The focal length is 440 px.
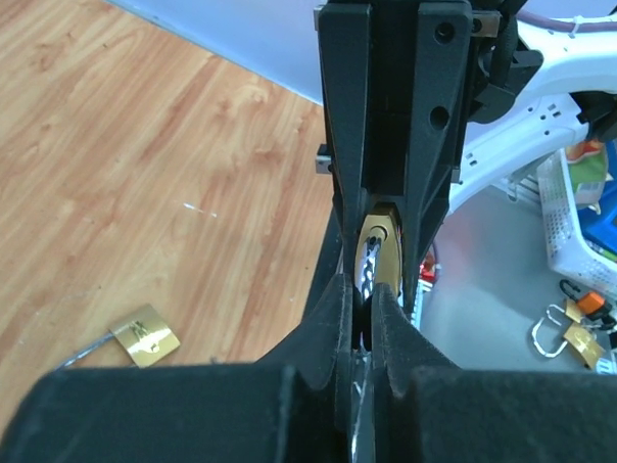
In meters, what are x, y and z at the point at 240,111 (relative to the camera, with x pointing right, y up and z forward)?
(-0.102, 0.184, 0.695)

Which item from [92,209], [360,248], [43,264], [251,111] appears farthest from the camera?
[251,111]

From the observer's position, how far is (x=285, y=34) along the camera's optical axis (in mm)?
765

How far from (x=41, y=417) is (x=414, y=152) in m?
0.163

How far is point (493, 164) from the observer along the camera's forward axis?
477 millimetres

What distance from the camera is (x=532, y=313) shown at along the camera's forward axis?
68.3cm

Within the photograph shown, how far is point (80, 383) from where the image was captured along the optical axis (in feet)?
0.117

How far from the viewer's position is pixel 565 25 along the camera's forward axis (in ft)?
1.115

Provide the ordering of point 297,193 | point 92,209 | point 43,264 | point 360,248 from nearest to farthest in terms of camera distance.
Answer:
point 360,248 < point 43,264 < point 92,209 < point 297,193

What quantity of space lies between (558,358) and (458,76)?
25.08 inches

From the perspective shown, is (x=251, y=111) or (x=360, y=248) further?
(x=251, y=111)

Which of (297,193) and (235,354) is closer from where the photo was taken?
(235,354)

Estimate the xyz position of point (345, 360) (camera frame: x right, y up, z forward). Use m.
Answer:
(0.007, -0.023, 0.078)

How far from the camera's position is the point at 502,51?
0.951 ft

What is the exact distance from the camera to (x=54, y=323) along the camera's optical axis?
466mm

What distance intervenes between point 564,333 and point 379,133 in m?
0.648

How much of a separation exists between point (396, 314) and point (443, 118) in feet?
0.350

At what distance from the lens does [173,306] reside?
1.678 ft

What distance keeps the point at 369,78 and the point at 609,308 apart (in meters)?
0.731

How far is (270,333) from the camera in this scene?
52.9 cm

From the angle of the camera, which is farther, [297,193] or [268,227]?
[297,193]

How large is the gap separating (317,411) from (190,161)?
1.977 feet

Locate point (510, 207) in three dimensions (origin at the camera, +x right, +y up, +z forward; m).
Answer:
(0.386, 0.045, 0.803)
